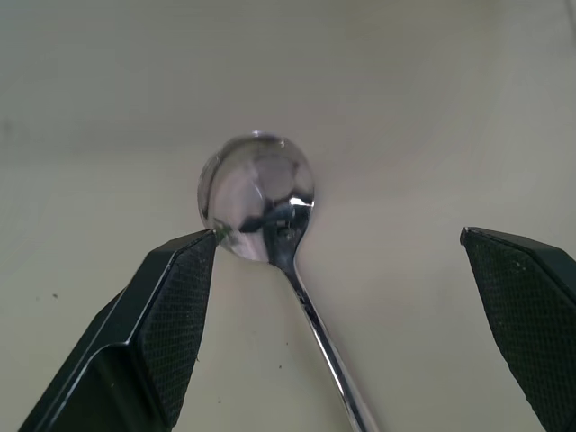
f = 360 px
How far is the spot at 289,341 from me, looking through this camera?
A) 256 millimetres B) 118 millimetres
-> B
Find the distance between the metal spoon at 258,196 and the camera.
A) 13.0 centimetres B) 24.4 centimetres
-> A
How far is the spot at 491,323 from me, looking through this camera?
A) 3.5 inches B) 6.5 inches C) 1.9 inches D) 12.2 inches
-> A
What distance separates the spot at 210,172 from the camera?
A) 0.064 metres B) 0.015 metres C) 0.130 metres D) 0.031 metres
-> C
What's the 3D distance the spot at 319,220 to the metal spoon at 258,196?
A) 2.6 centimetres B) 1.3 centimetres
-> A
